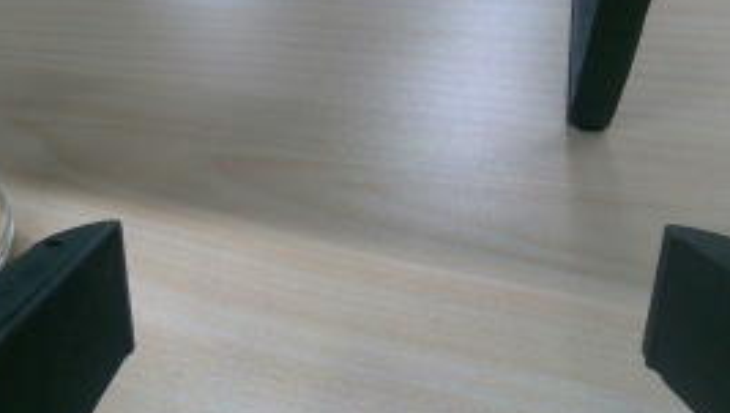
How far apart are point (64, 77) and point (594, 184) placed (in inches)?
4.08

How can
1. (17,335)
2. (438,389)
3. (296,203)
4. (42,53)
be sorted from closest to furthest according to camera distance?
1. (17,335)
2. (438,389)
3. (296,203)
4. (42,53)

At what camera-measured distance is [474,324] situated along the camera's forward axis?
0.246 ft

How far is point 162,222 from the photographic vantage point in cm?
8.9

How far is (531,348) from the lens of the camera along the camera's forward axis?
7.2 centimetres

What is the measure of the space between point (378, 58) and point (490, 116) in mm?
28

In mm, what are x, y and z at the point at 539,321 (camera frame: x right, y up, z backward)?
(22, -14, -75)

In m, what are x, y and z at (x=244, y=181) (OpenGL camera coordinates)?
(-0.019, 0.004, -0.095)

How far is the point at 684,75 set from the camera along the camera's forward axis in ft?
0.364

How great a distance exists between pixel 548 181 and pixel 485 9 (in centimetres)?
5.5

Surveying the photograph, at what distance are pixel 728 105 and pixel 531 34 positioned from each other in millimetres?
38

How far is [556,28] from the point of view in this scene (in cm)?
12.4

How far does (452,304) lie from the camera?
77 millimetres

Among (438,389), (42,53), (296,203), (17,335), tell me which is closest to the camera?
(17,335)

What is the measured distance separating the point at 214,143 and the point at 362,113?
0.027m

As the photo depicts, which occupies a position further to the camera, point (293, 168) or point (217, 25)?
point (217, 25)

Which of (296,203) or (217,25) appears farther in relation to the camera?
(217,25)

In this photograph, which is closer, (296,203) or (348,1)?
(296,203)

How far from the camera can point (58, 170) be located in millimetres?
98

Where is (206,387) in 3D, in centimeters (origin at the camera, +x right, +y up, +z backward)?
(-1.9, -2.1, -7.0)

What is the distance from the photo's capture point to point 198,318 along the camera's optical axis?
0.076 m

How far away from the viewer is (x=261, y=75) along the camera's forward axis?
0.384ft
